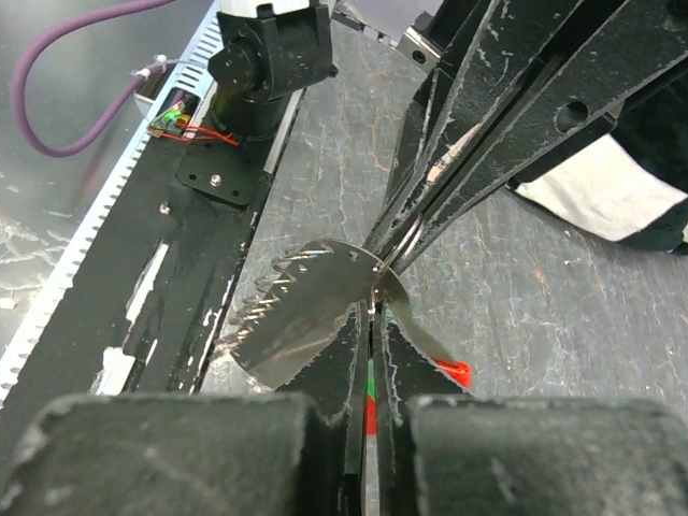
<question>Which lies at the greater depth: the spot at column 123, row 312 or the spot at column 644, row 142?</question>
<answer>the spot at column 644, row 142</answer>
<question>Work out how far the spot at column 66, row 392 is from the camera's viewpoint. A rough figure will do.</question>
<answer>337 mm</answer>
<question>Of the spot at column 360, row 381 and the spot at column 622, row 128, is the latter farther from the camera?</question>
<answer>yes</answer>
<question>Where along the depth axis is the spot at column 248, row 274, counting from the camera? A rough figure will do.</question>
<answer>424 mm</answer>
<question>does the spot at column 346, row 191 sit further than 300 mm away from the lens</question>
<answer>yes</answer>
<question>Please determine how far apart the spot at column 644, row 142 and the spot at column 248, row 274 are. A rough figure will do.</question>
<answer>431 mm</answer>
